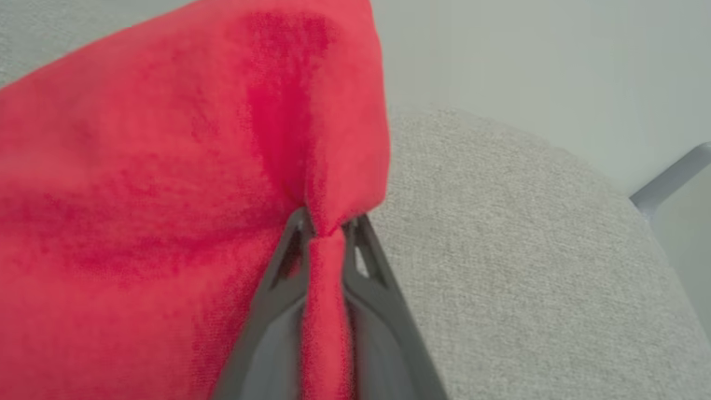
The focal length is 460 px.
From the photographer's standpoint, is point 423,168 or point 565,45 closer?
point 423,168

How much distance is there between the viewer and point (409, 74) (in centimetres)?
61.2

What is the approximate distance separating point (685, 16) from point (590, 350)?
52.2 cm

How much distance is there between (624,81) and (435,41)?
0.856 feet

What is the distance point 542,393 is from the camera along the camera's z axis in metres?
0.19

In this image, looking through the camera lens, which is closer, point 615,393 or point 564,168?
point 615,393

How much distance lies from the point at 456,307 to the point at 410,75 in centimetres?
46.8

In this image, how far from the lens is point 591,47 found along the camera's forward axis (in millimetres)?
586

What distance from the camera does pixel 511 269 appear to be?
0.737 ft

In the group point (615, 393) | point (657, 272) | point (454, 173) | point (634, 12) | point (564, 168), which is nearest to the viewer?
point (615, 393)

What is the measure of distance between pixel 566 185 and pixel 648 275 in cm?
6.5

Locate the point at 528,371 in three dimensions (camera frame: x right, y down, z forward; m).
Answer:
(0.069, 0.068, 0.194)

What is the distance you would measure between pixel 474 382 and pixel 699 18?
591 mm

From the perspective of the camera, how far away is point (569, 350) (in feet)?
0.69

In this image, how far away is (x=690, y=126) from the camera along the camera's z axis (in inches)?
27.08

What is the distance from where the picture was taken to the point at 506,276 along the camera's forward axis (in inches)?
8.69

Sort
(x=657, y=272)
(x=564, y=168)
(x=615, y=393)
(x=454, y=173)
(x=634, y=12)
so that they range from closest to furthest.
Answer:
(x=615, y=393)
(x=454, y=173)
(x=657, y=272)
(x=564, y=168)
(x=634, y=12)

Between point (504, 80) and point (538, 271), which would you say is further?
point (504, 80)

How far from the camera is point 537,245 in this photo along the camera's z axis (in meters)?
0.24

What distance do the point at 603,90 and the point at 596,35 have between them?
90 mm

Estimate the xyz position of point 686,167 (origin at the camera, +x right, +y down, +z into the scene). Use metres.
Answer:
(0.495, -0.049, 0.732)

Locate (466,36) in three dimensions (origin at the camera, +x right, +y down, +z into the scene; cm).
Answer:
(13.5, -20.0, 57.3)

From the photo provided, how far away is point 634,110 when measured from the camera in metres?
0.67
